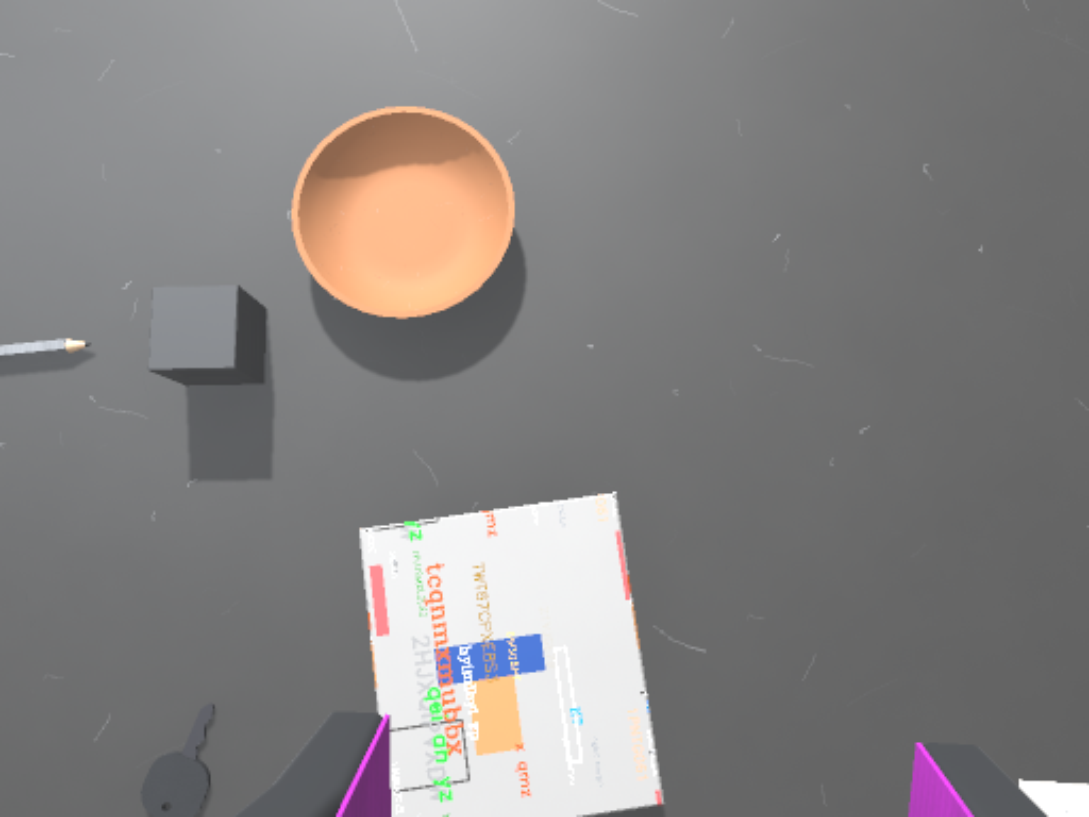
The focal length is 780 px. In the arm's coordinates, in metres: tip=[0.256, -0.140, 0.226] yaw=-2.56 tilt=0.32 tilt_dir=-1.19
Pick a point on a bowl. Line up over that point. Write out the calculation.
Bowl: at (403, 211)
Going straight down, the gripper lands at: (586, 645)
Offset right in the picture: about -0.088 m
Offset up in the picture: about 0.186 m
Picture right, in the arm's axes = (cos(yaw), sin(yaw)) = (cos(-2.56), sin(-2.56)) = (-0.836, -0.549)
Picture up, in the arm's axes = (-sin(yaw), cos(yaw)) = (0.549, -0.836)
Move = offset right * picture right + offset up * picture up = -0.088 * (-0.836, -0.549) + 0.186 * (0.549, -0.836) = (0.176, -0.107) m
New position = tip + move = (0.256, -0.140) + (0.176, -0.107) = (0.432, -0.247) m
Length of the move = sqrt(0.176^2 + (-0.107)^2) = 0.206 m
Lined up already (within 0.02 m)? 0.206 >= 0.02, so no
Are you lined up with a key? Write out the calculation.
Key: at (179, 775)
Going straight down, the gripper lands at: (586, 645)
Offset right in the picture: about -0.169 m
Offset up in the picture: about -0.075 m
Picture right, in the arm's axes = (cos(yaw), sin(yaw)) = (cos(-2.56), sin(-2.56)) = (-0.836, -0.549)
Picture up, in the arm's axes = (-sin(yaw), cos(yaw)) = (0.549, -0.836)
Move = offset right * picture right + offset up * picture up = -0.169 * (-0.836, -0.549) + (-0.075) * (0.549, -0.836) = (0.100, 0.155) m
New position = tip + move = (0.256, -0.140) + (0.100, 0.155) = (0.356, 0.015) m
Length of the move = sqrt(0.100^2 + 0.155^2) = 0.184 m
Lined up (within 0.02 m)? 0.184 >= 0.02, so no
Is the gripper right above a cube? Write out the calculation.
Cube: at (207, 335)
Going straight down, the gripper lands at: (586, 645)
Offset right in the picture: about -0.161 m
Offset up in the picture: about 0.113 m
Picture right, in the arm's axes = (cos(yaw), sin(yaw)) = (cos(-2.56), sin(-2.56)) = (-0.836, -0.549)
Picture up, in the arm's axes = (-sin(yaw), cos(yaw)) = (0.549, -0.836)
Move = offset right * picture right + offset up * picture up = -0.161 * (-0.836, -0.549) + 0.113 * (0.549, -0.836) = (0.197, -0.006) m
New position = tip + move = (0.256, -0.140) + (0.197, -0.006) = (0.453, -0.146) m
Length of the move = sqrt(0.197^2 + (-0.006)^2) = 0.197 m
Lined up (within 0.02 m)? 0.197 >= 0.02, so no
